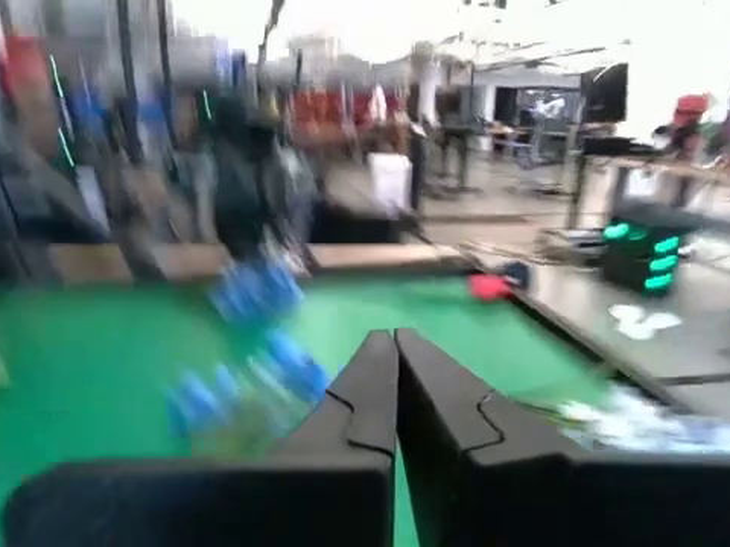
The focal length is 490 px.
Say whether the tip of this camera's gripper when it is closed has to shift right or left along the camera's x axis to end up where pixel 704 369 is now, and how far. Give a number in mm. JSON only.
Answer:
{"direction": "right", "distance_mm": 1677}

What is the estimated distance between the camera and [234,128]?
1.871 ft

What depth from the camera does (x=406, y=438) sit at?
0.286ft

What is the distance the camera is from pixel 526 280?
782mm

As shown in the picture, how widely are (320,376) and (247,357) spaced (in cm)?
9.5

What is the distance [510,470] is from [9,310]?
2.480 ft

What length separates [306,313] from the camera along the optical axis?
2.150ft

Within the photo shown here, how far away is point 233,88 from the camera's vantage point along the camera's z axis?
0.590m

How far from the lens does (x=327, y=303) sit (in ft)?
2.277

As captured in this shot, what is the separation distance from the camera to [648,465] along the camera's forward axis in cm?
3.6

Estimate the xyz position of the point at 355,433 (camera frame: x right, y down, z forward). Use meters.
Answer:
(-0.001, 0.020, 0.061)

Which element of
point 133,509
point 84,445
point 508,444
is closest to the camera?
point 133,509

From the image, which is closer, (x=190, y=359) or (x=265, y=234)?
(x=190, y=359)

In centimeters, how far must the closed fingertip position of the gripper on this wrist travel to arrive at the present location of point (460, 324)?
53.8

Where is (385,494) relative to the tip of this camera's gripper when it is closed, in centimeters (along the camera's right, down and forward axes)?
(-0.2, -0.3, -7.4)

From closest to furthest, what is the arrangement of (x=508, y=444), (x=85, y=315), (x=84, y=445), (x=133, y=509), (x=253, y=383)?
(x=133, y=509)
(x=508, y=444)
(x=84, y=445)
(x=253, y=383)
(x=85, y=315)

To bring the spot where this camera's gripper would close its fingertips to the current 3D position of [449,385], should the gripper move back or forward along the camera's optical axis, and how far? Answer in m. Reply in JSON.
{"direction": "back", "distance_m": 0.033}

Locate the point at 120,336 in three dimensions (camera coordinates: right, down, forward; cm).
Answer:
(-28.9, 7.5, 56.6)

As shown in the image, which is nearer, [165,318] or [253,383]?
[253,383]

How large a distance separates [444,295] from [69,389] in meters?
0.494

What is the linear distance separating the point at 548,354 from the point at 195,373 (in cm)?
38.3

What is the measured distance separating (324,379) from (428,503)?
415 millimetres

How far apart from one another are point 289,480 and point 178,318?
2.089 feet

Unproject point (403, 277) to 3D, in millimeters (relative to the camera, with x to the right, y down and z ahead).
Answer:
(61, 6, 808)

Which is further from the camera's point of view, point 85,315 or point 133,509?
point 85,315

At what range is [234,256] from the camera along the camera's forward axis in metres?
0.724

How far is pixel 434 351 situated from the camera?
0.090m
